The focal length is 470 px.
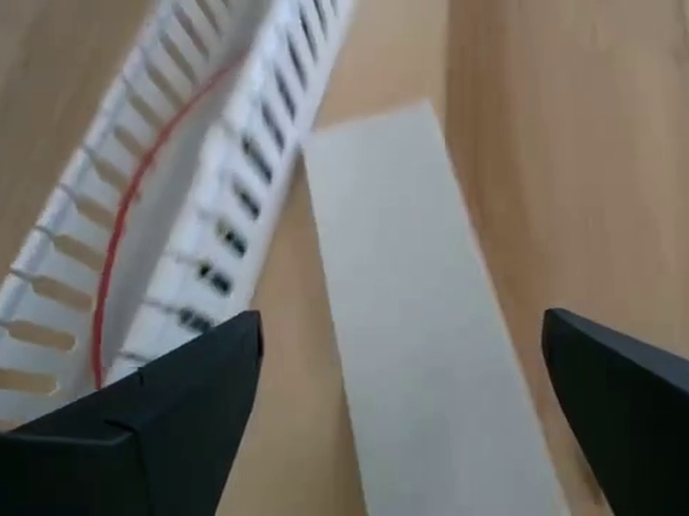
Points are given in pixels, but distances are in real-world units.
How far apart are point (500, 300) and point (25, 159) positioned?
21.2 cm

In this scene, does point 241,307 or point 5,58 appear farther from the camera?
point 5,58

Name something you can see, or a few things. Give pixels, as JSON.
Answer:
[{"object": "red wire", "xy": [125, 205]}]

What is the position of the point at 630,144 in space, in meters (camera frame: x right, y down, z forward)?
(0.092, -0.037, 0.144)

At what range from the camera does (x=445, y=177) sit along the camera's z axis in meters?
0.156

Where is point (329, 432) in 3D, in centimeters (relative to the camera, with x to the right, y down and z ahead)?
(-0.4, 5.0, 13.5)

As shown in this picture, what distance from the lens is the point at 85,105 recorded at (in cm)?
21.9

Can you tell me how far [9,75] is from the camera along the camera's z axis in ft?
0.800

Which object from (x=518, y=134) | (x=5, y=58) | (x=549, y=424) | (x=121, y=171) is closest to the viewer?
(x=549, y=424)

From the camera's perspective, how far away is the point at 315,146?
0.574 ft

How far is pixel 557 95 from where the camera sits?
0.157 meters

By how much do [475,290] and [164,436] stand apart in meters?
0.100

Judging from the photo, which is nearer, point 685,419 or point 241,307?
point 685,419

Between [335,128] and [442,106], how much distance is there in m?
0.041

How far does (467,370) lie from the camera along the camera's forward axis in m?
0.132

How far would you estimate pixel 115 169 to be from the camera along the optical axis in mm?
199

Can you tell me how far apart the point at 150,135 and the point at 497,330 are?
16.1 cm

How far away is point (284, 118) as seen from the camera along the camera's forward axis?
172 mm
